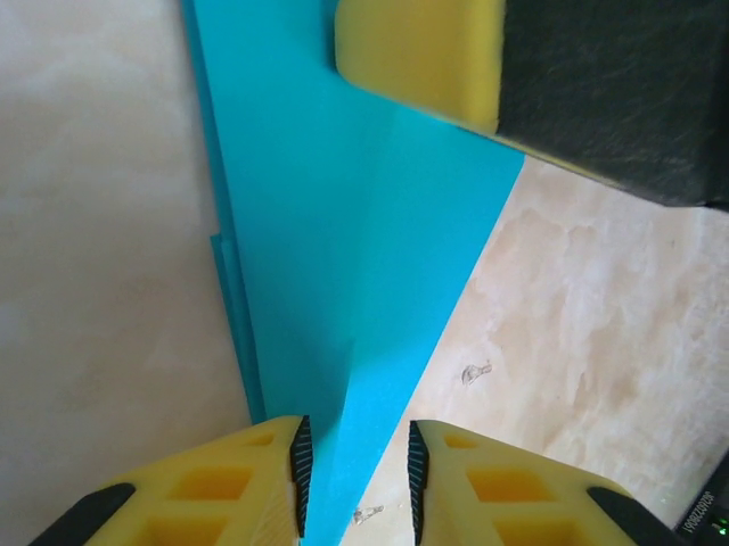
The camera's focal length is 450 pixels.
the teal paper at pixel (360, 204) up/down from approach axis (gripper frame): up by 4.1 centimetres
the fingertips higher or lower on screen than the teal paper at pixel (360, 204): lower
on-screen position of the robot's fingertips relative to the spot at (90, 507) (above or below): above
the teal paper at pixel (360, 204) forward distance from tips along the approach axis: 3.2 centimetres
